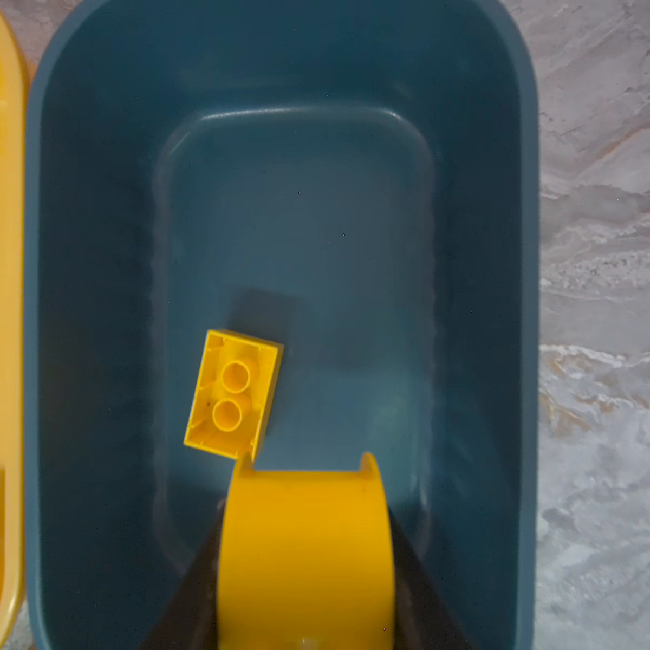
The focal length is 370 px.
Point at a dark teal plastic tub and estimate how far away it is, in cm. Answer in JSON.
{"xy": [97, 226], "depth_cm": 14.5}
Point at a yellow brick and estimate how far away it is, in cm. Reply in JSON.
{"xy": [233, 390], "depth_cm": 15.7}
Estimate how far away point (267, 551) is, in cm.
6.7
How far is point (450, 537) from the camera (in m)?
0.161
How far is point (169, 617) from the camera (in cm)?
6.4
